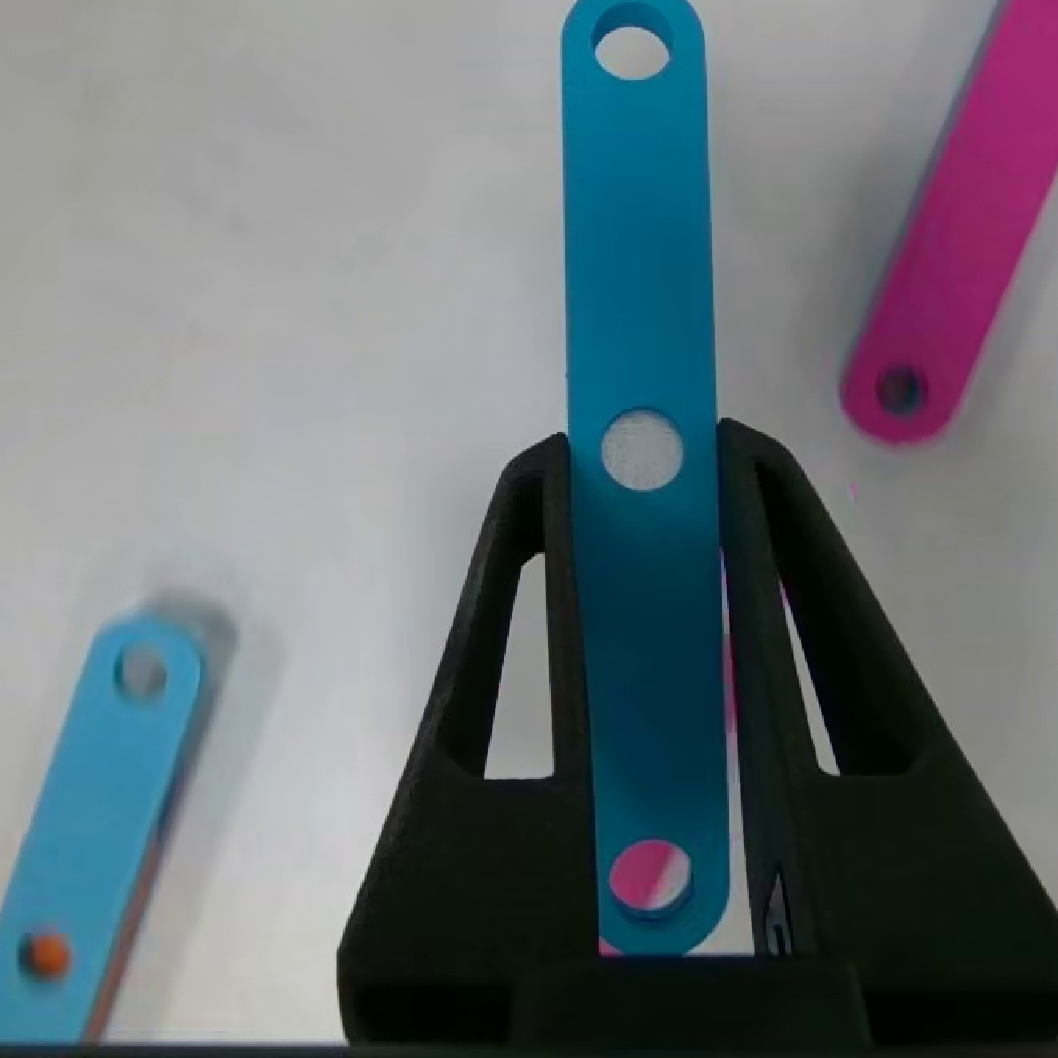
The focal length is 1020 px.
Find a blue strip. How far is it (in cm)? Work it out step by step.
Pixel: (642, 247)
Opposite edges: (572, 467), (714, 463)
Size in pixels = √((714 - 572)² + (467 - 463)²) = 142 px
Real size ≈ 1.8 cm
Distance from the camera = focal length × real size / size in pixels = 1020 × 1.8 / 142 = 12.9 cm
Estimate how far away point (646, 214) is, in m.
0.128
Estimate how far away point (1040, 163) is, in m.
0.176
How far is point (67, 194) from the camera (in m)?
0.189
